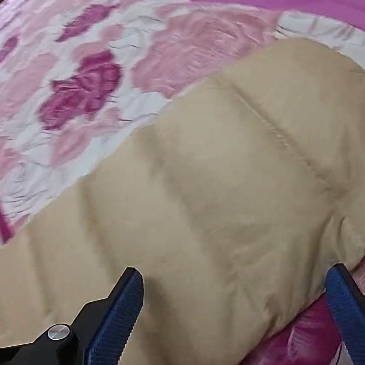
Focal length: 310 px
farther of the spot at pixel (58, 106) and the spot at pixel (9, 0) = The spot at pixel (9, 0).
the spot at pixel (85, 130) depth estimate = 9.1 in.
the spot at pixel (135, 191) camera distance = 6.0 in.
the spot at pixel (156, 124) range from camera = 6.5 in.
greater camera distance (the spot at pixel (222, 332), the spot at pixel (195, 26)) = The spot at pixel (195, 26).
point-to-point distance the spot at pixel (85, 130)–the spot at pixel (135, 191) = 4.1 in.
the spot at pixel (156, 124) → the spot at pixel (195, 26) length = 5.1 in.
